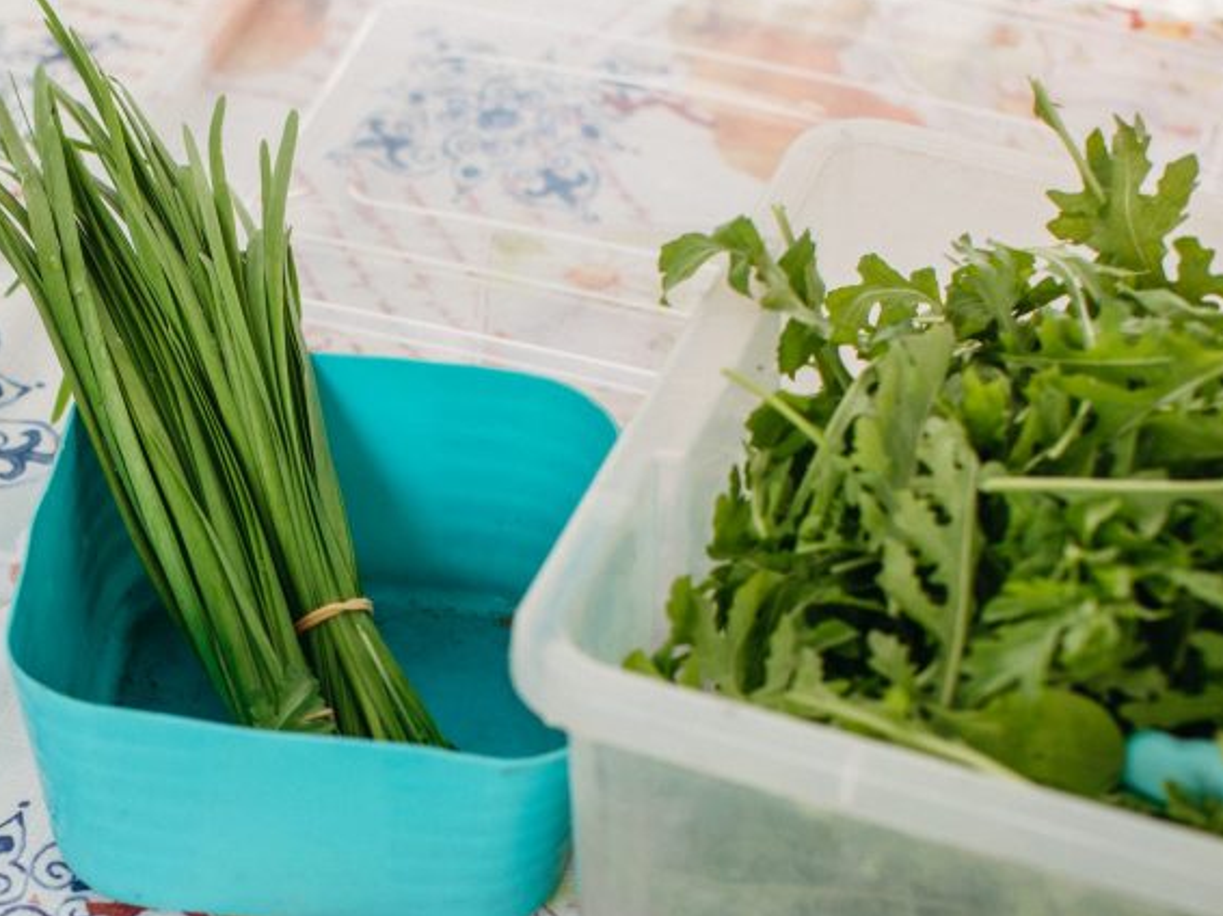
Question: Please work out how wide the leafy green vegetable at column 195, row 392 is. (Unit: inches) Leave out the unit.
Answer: 2.6

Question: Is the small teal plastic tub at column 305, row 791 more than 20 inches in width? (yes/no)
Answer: No.

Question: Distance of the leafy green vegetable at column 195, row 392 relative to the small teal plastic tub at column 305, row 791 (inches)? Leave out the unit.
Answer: 5.7

